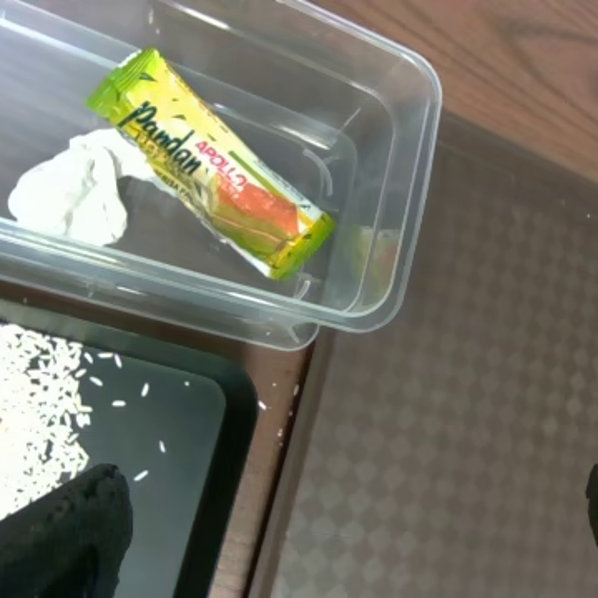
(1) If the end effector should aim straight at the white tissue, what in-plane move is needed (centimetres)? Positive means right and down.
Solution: -13.4, -0.4
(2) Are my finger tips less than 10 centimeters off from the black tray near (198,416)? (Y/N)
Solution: N.
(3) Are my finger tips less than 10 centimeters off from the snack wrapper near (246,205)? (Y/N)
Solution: N.
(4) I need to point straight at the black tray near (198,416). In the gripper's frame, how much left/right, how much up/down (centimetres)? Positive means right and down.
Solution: -8.4, 11.0
